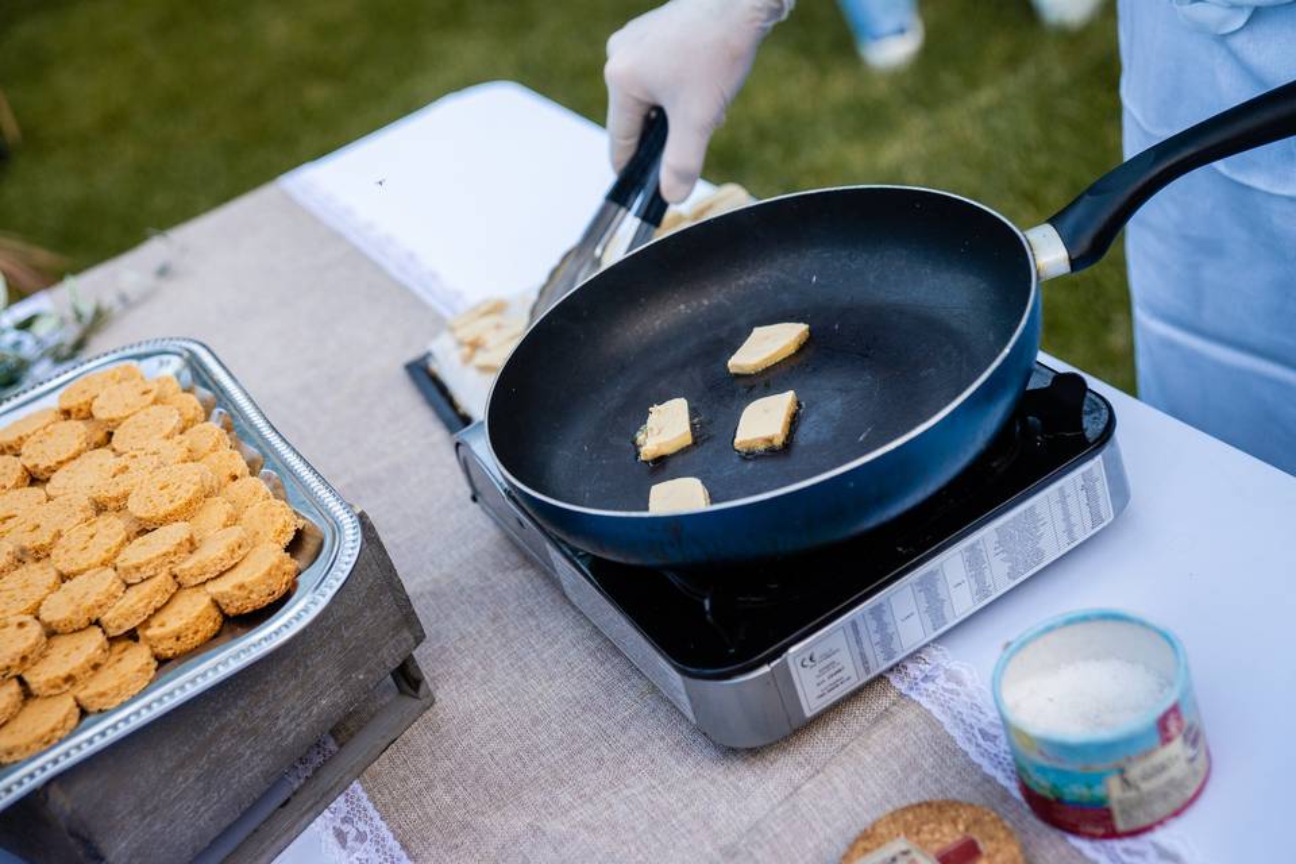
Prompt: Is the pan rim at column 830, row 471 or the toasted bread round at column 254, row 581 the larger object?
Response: pan rim

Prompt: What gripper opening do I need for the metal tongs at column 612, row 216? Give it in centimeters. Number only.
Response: 3.9

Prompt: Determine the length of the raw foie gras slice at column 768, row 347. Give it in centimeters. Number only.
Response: 5.2

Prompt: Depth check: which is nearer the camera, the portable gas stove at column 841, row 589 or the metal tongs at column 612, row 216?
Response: portable gas stove

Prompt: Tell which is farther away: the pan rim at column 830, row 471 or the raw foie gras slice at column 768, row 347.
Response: raw foie gras slice

